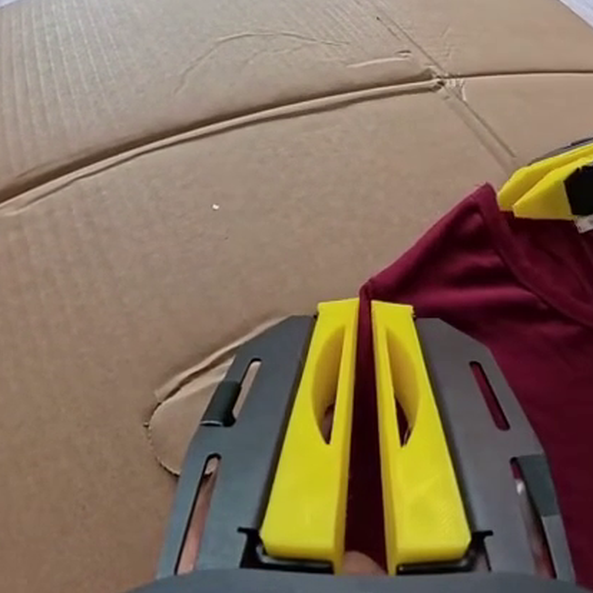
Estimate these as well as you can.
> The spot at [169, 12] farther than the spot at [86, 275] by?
12.1 cm.
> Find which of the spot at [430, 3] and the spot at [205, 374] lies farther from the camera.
The spot at [430, 3].
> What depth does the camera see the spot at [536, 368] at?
24.4 cm.
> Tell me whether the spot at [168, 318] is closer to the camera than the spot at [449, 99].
Yes.
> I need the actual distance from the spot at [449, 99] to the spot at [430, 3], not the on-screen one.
24.6 cm.
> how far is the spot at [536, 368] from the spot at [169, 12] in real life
46.9 cm.
